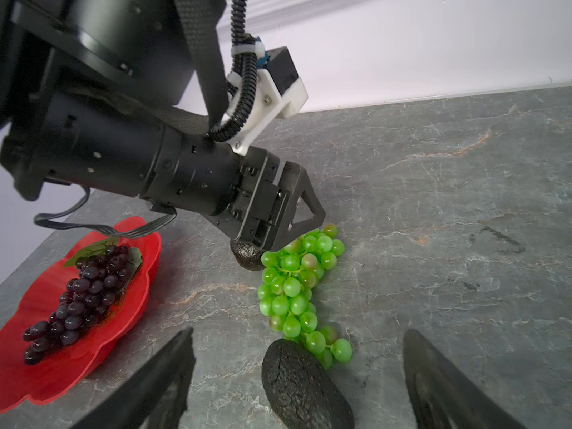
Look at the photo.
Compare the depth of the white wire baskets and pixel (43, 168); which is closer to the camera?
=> The camera can't see the white wire baskets from here.
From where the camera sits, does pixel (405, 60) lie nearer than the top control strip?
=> I can't see the top control strip here.
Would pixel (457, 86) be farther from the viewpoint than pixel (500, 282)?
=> Yep.
